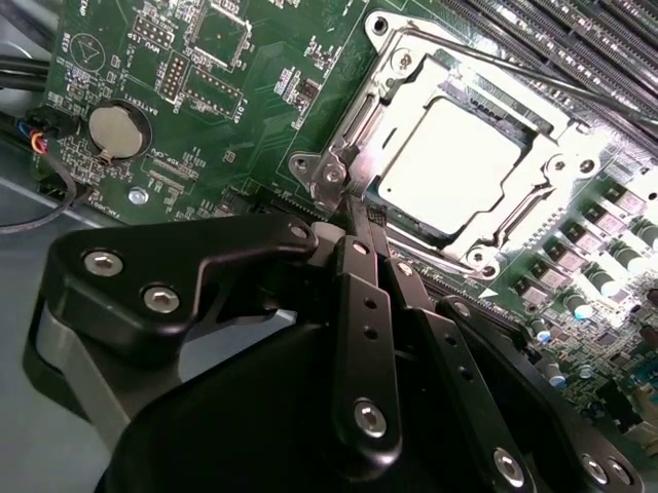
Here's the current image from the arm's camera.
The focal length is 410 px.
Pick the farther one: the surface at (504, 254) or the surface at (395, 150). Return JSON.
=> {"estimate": "surface at (504, 254)"}
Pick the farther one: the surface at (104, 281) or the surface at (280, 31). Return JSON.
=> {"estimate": "surface at (280, 31)"}
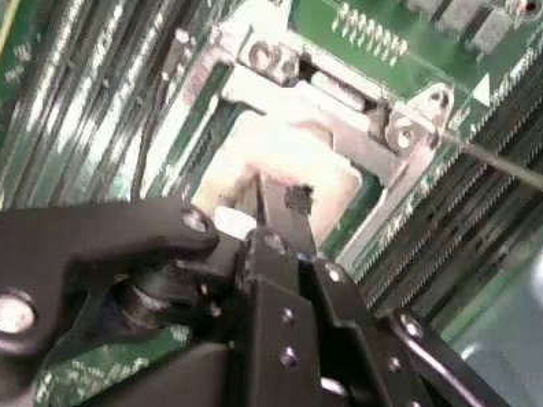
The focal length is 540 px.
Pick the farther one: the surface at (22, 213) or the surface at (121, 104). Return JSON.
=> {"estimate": "surface at (121, 104)"}
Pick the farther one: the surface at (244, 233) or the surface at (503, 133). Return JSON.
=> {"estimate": "surface at (503, 133)"}
